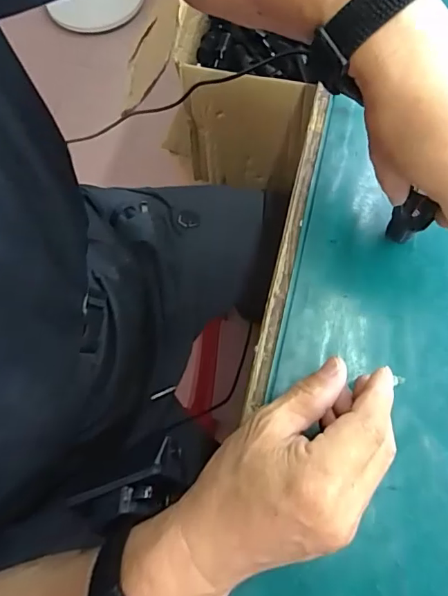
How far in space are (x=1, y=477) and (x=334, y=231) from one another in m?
0.273

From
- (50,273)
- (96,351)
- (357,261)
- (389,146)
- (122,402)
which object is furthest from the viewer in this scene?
(122,402)

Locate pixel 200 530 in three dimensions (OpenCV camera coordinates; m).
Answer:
(-0.009, 0.116, 0.283)

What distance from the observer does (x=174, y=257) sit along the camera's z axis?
1.938ft

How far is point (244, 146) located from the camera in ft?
2.209

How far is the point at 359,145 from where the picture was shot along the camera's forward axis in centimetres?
38.9

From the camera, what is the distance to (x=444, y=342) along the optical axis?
34.4 centimetres

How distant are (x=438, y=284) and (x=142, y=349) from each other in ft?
1.037

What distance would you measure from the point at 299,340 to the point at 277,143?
1.291 feet

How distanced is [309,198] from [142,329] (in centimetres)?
24.6

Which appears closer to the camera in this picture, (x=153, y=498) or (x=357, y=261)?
(x=153, y=498)

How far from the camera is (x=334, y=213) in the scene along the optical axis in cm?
37.6

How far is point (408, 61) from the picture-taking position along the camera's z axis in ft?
0.663

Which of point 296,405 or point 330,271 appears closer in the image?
point 296,405

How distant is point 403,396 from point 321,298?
8.9 centimetres

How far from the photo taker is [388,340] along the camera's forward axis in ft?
1.148

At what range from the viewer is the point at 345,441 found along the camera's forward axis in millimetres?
262

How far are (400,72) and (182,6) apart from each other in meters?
0.521

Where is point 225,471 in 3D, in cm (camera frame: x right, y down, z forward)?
(0.4, 8.9, 28.5)

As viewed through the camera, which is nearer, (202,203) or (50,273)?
(50,273)

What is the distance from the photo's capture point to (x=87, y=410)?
17.38 inches

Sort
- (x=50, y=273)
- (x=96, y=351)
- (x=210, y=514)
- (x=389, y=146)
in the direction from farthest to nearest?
(x=96, y=351) > (x=50, y=273) > (x=210, y=514) > (x=389, y=146)

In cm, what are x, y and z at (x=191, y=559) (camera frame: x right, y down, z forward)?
(-1.3, 13.0, 28.5)
